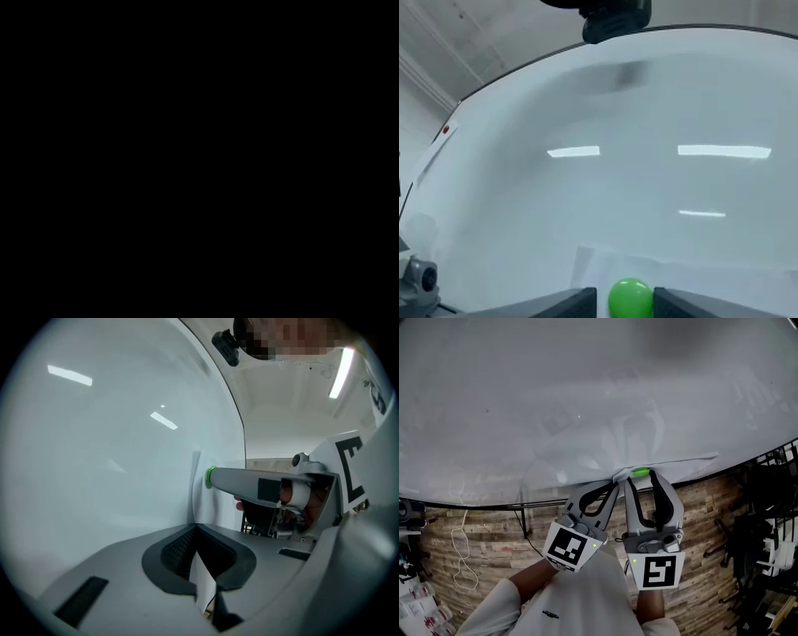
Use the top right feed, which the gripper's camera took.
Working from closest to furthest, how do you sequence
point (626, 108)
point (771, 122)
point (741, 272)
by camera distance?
1. point (741, 272)
2. point (771, 122)
3. point (626, 108)

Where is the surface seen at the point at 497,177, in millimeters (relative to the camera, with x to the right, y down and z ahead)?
(-125, 18, 208)

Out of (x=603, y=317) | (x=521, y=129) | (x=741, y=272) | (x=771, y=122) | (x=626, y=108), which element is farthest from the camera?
(x=521, y=129)

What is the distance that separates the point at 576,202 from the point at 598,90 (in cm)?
15.5

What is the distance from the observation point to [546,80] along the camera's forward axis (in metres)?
0.318

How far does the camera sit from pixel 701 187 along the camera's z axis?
0.110 meters

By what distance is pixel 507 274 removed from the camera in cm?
12.6

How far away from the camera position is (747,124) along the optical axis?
0.126m

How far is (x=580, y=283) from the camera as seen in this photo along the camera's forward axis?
10.2 centimetres

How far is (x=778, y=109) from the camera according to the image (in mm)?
123

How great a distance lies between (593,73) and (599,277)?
26.7cm

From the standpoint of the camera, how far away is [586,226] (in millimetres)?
126

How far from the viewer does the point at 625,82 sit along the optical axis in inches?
8.75

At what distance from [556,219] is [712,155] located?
13.6 cm

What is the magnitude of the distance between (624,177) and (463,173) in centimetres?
26.3

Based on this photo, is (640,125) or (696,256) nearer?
(696,256)

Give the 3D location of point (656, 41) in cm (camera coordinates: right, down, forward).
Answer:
(9.1, -20.6, 27.6)

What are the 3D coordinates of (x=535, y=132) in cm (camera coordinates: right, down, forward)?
(-8.0, -3.5, 22.7)

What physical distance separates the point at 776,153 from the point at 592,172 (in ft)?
0.512

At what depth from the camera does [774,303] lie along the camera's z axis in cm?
4.9

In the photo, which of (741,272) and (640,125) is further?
(640,125)

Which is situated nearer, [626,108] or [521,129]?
[626,108]

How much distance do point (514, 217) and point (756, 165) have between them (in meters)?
0.216
